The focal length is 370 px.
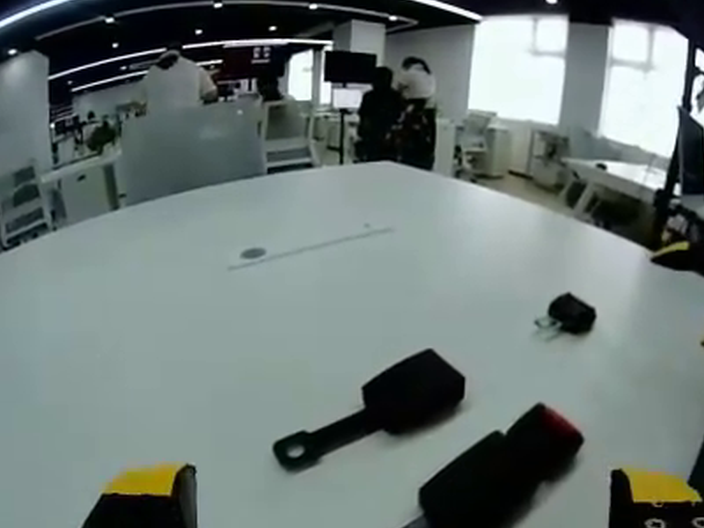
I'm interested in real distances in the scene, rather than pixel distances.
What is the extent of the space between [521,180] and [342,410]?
4.773 metres

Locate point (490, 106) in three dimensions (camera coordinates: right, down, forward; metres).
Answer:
(1.927, -2.328, 4.801)

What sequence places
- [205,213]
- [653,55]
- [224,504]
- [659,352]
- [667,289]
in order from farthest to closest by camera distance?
1. [653,55]
2. [205,213]
3. [667,289]
4. [659,352]
5. [224,504]

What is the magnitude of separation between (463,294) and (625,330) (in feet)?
0.706

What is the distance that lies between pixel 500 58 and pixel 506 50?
0.163m

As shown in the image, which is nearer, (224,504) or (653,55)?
(224,504)

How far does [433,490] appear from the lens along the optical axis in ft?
0.630

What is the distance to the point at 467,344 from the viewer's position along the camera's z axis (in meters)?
0.357

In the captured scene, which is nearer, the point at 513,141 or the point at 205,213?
the point at 205,213

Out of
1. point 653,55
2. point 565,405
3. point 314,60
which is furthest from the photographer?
point 314,60

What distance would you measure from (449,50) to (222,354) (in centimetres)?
617.6

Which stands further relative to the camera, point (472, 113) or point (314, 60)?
point (314, 60)

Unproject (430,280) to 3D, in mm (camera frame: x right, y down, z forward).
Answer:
(103, 22, 482)

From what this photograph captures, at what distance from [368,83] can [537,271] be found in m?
3.752

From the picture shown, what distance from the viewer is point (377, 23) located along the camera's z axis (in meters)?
5.746

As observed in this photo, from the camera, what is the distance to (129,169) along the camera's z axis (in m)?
0.969

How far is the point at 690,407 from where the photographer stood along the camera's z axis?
233 mm

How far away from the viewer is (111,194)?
2.050 metres

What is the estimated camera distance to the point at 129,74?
528.8 centimetres

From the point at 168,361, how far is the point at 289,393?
0.141 meters

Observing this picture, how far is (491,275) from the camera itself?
0.496 m

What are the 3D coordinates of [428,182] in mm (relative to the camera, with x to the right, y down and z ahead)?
(207, -227, 994)

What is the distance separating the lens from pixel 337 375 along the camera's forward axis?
324 mm
